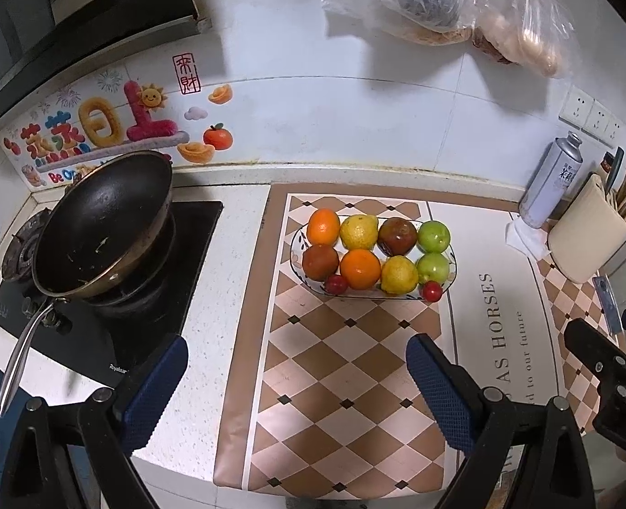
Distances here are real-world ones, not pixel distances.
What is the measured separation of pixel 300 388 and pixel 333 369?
5.2 cm

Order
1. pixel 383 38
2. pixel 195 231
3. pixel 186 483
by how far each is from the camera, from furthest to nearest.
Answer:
pixel 195 231, pixel 383 38, pixel 186 483

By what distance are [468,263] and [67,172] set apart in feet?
3.348

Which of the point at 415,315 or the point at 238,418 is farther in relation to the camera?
the point at 415,315

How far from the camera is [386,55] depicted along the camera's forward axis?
351 millimetres

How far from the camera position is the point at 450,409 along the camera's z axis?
7.5 cm

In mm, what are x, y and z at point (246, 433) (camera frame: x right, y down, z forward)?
(-85, 237, 308)

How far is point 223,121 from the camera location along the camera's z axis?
0.471 meters

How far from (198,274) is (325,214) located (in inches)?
9.38

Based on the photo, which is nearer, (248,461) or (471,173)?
(248,461)

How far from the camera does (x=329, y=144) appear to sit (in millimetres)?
509

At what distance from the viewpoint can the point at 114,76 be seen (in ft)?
1.159

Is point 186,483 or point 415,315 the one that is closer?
point 186,483

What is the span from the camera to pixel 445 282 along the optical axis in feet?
1.351

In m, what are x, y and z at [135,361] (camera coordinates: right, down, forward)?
(-0.277, 0.170, 0.352)

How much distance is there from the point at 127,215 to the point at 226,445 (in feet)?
1.439

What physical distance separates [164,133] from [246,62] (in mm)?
239

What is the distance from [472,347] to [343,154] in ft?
1.387

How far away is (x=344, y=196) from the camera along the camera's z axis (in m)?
0.555

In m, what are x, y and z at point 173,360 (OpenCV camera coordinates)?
(-0.053, 0.041, 0.093)

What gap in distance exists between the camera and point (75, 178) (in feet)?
1.569

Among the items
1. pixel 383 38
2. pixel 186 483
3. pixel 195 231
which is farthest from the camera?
pixel 195 231

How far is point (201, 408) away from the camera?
325 mm
